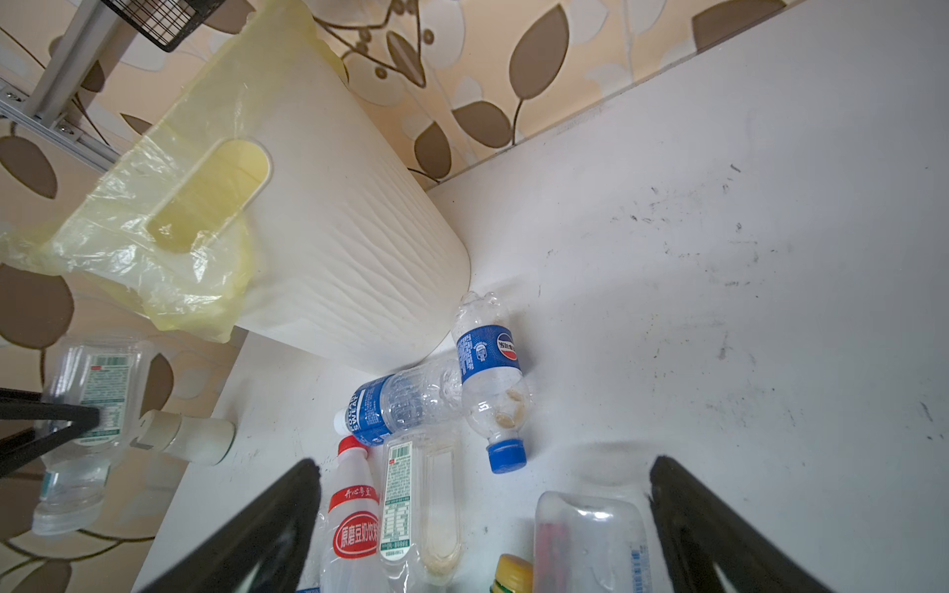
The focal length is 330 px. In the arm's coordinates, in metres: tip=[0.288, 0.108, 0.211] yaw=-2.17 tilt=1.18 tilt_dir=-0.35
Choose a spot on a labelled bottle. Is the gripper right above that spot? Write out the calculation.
Labelled bottle: pixel (351, 573)
Spot straight below the gripper: (634, 529)
Error right in the picture ≈ -0.218 m
Error up in the picture ≈ -0.027 m
Picture right, in the arm's axes = (cos(yaw), sin(yaw)) = (cos(-2.17), sin(-2.17)) = (-0.564, -0.826)
Picture up, in the arm's axes = (-sin(yaw), cos(yaw)) = (0.826, -0.564)
Move = error right × picture right + error up × picture up = -0.218 × (-0.564, -0.826) + (-0.027) × (0.826, -0.564) = (0.101, 0.195) m
Goal = tip + move = (0.288, 0.108) + (0.101, 0.195) = (0.389, 0.303) m
Length of the move = √(0.101² + 0.195²) = 0.220 m
Lined up (within 0.02 m)? 0.220 ≥ 0.02, so no
